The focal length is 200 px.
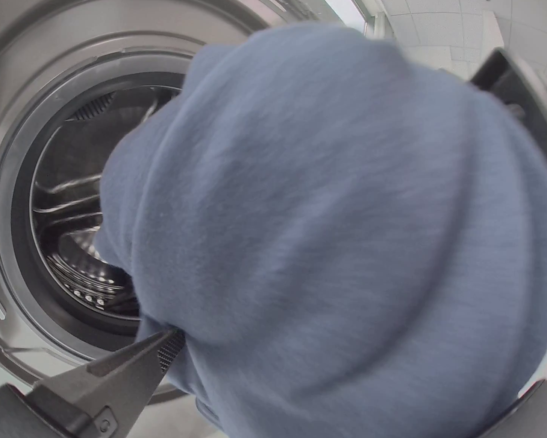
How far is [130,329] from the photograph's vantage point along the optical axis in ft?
0.616

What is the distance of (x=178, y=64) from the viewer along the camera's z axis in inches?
4.72

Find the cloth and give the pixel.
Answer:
(333, 244)

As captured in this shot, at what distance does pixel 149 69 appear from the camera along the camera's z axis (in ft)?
0.356

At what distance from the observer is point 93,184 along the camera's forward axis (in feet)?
0.961

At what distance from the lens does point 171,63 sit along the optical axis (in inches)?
4.57

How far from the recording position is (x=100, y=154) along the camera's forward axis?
0.291 meters

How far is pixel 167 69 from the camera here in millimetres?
116
